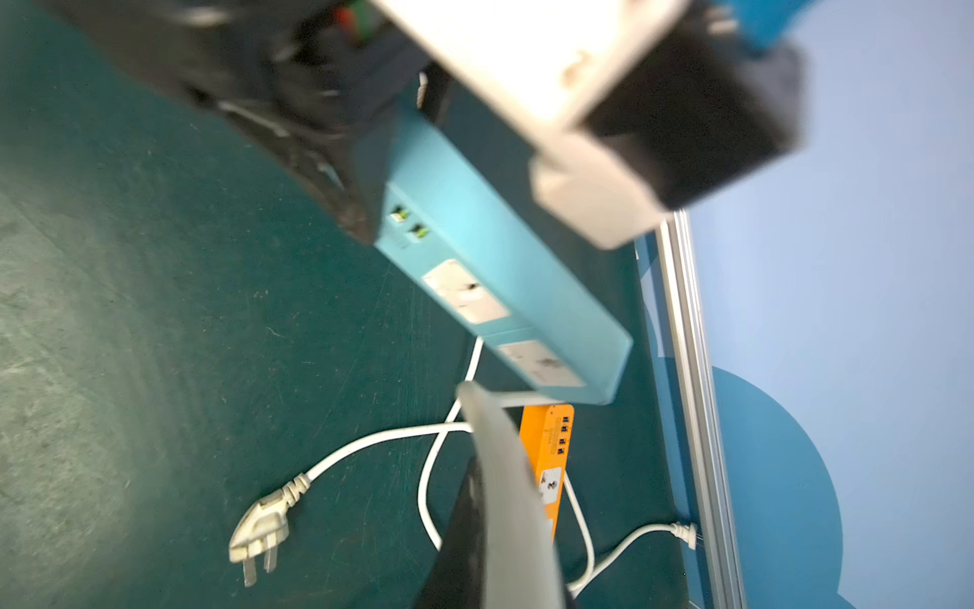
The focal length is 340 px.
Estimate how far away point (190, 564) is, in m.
0.235
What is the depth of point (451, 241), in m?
0.116
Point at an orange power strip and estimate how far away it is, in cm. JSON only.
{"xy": [546, 424], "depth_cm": 36.4}
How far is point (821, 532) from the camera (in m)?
0.397
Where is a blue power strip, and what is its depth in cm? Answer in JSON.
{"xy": [454, 237], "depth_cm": 11.7}
